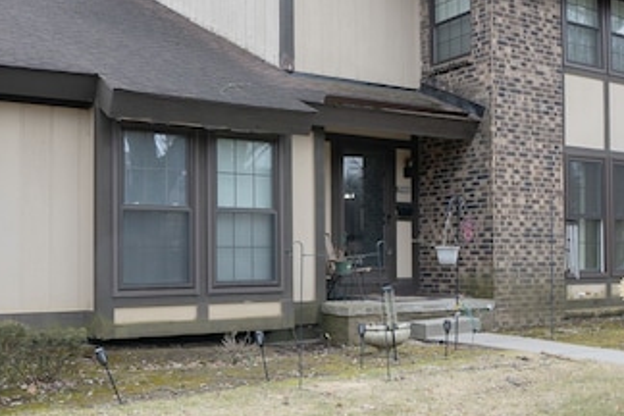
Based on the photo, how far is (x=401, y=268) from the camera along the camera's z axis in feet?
37.4

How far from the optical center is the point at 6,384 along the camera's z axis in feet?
19.1

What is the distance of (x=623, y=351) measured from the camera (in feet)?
27.5

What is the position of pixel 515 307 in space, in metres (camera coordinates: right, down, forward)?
(2.89, 1.43, 10.62)

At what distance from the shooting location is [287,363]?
7.79m

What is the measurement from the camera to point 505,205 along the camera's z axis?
10.6 m

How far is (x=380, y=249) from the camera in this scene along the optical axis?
36.7 ft

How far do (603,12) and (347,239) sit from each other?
18.3ft

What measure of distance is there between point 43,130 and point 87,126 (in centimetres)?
48

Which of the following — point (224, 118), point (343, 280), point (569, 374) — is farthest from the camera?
point (343, 280)

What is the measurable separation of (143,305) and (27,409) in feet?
8.00

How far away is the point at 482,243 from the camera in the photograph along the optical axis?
34.7 feet

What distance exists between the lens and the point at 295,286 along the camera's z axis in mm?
9176

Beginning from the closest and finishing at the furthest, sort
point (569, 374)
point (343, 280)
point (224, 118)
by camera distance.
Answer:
point (569, 374)
point (224, 118)
point (343, 280)

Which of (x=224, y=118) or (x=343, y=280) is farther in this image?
(x=343, y=280)

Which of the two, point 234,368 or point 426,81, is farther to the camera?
point 426,81

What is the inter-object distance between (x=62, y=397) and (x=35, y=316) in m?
1.98

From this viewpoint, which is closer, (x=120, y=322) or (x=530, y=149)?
(x=120, y=322)

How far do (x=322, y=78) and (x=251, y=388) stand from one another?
5973 millimetres

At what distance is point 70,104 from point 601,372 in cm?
594

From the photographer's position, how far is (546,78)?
11225 mm

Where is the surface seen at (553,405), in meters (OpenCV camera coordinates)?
(1.78, 1.46, 5.46)

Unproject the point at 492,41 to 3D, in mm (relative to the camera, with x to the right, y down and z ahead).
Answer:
(2537, -2348, 10692)
